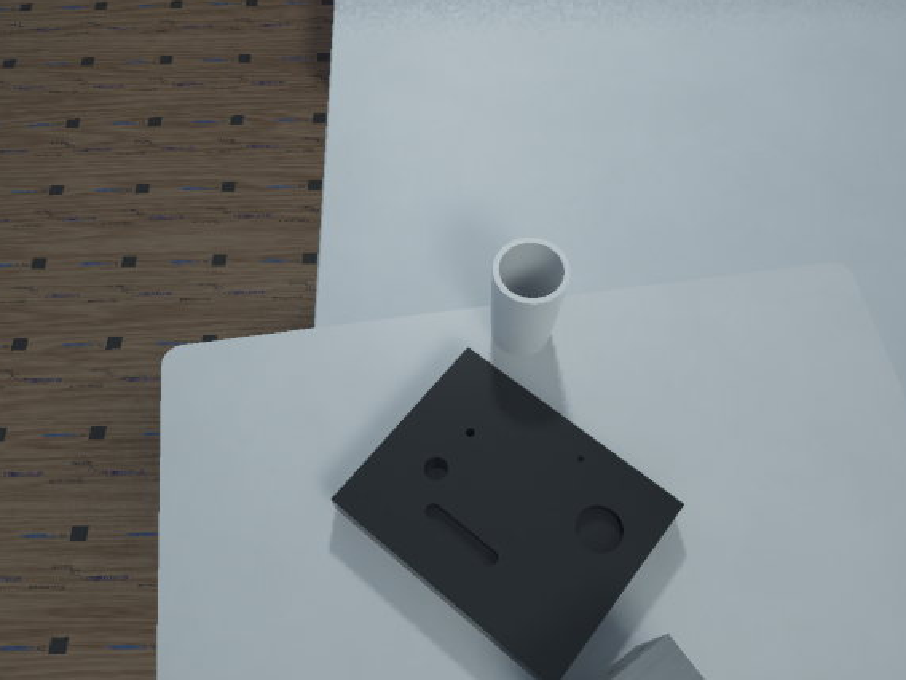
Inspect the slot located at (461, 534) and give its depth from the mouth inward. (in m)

0.007 m

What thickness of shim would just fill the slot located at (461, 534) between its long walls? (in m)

0.012 m

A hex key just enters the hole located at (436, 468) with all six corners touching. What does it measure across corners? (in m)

0.018 m

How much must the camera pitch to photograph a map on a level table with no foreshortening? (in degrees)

27 degrees

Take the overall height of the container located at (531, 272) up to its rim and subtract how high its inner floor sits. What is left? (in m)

0.091 m

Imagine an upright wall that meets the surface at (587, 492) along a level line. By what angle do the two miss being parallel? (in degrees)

90 degrees

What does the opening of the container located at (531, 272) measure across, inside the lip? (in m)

0.048 m

